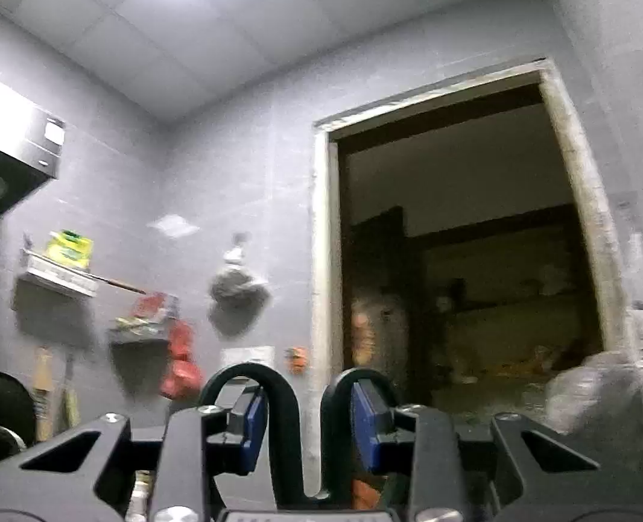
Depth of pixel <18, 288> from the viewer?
1.167 m
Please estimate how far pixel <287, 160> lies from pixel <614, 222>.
0.998 m
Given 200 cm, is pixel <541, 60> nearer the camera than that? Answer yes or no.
yes
